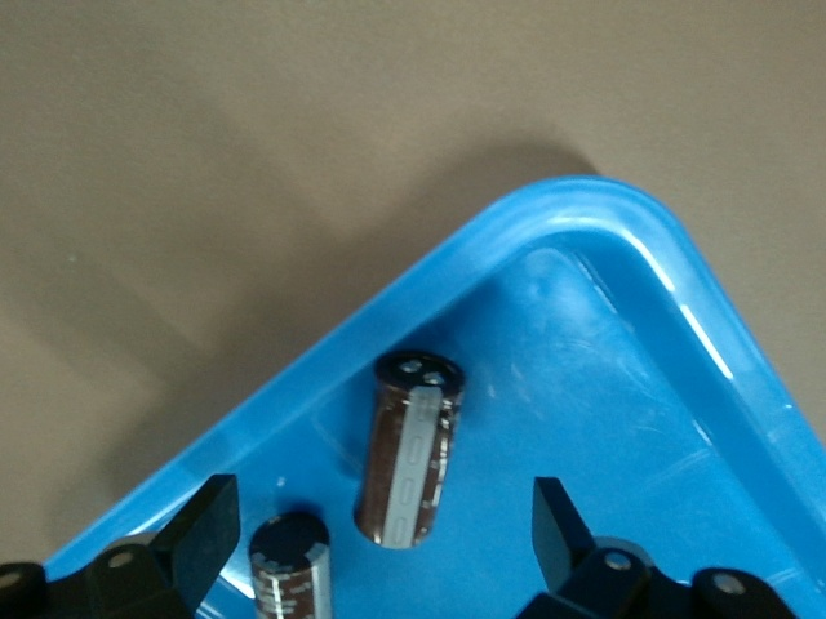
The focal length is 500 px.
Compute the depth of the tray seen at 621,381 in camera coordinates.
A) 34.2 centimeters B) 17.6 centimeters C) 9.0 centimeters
B)
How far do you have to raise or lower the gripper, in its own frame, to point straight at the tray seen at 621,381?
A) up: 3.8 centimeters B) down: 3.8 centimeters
A)
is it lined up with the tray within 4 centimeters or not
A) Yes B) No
B)
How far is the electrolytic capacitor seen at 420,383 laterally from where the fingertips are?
right: 1.1 centimeters
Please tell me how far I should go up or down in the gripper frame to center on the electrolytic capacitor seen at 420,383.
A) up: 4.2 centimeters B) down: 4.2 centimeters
A)
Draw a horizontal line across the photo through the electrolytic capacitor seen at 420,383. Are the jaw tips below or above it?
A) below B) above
A)
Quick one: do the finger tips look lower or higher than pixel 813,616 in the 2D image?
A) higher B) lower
A)
